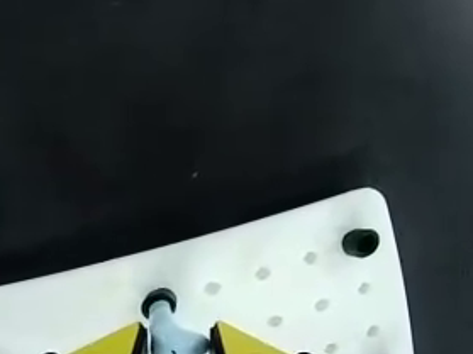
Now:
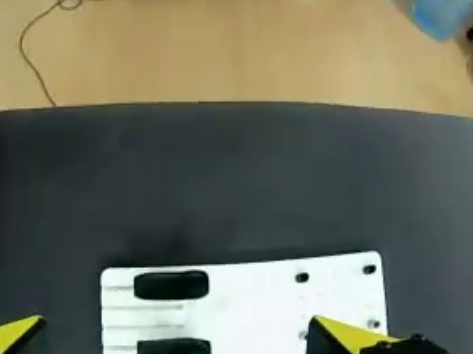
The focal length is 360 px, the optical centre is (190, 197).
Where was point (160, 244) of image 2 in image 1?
out of view
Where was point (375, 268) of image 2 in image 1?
[369, 233]
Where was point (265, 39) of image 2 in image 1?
out of view
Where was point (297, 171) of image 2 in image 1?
[123, 30]
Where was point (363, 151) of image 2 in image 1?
out of view
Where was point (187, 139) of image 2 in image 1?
out of view
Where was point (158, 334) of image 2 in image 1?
out of view
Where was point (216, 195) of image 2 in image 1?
out of view
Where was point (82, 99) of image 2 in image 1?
out of view
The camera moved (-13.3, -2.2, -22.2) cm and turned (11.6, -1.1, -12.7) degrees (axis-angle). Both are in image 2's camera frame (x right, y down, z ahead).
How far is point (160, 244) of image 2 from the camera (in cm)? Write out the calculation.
Same point in image 1: out of view, so can't triangulate
Depth by eye ≈ 35.9 cm
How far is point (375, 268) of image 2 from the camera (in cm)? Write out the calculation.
Same point in image 1: (369, 233)
Lens distortion: too large to triangulate
Depth by eye ≈ 34.1 cm
